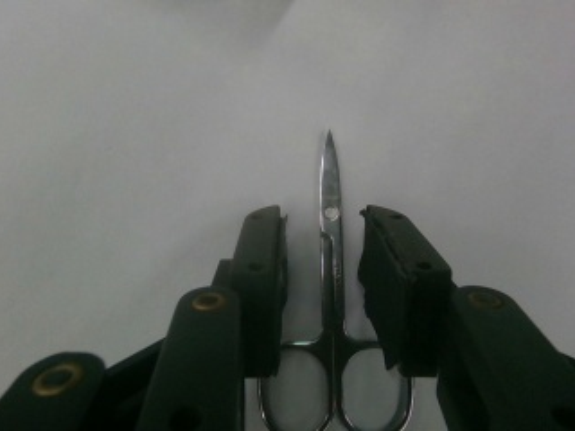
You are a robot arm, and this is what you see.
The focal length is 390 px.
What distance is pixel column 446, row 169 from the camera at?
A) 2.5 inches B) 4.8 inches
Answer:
B
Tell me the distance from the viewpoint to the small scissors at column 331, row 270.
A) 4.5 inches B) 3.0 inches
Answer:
A
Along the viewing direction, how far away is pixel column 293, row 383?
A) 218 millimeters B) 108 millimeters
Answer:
B
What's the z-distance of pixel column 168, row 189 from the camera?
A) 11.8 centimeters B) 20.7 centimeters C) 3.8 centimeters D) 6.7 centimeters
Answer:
A
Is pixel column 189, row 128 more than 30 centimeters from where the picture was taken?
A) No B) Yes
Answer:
A
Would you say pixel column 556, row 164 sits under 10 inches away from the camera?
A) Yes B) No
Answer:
A
